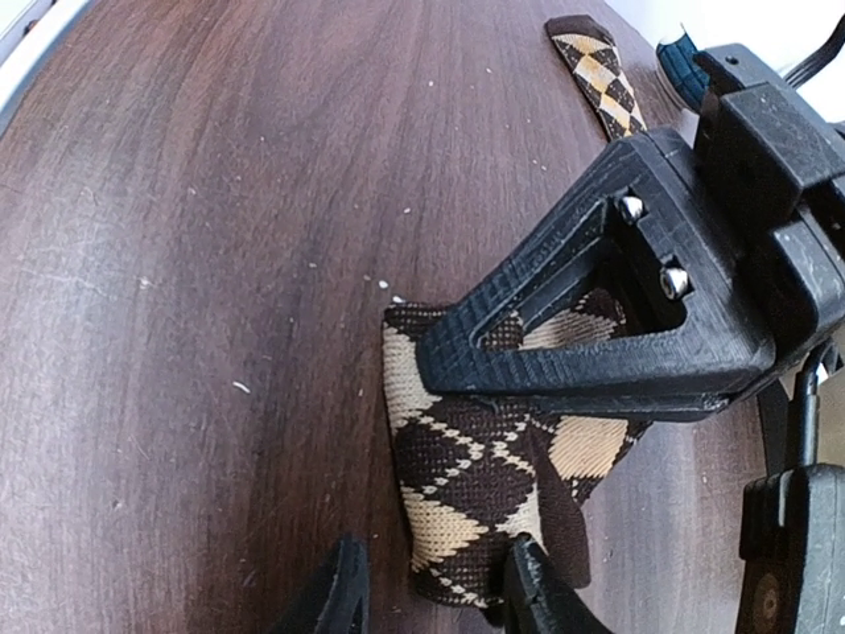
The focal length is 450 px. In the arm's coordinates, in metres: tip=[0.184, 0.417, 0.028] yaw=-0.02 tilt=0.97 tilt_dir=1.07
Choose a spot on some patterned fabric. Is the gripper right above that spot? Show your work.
Patterned fabric: pixel (585, 45)
Spot straight below the gripper: (427, 552)
Gap right in the image ≈ 0.122 m
Gap up in the image ≈ 0.285 m
Image right, in the arm's axes = (cos(yaw), sin(yaw)) = (cos(-0.02), sin(-0.02)) = (1.000, -0.020)
Image up, in the arm's axes = (-sin(yaw), cos(yaw)) = (0.020, 1.000)
Move = gap right × image right + gap up × image up = 0.122 × (1.000, -0.020) + 0.285 × (0.020, 1.000) = (0.128, 0.283) m
Target = tip + move = (0.184, 0.417) + (0.128, 0.283) = (0.312, 0.700) m
Length of the move = √(0.128² + 0.283²) = 0.311 m
Lined up (within 0.02 m)? 0.311 ≥ 0.02, so no
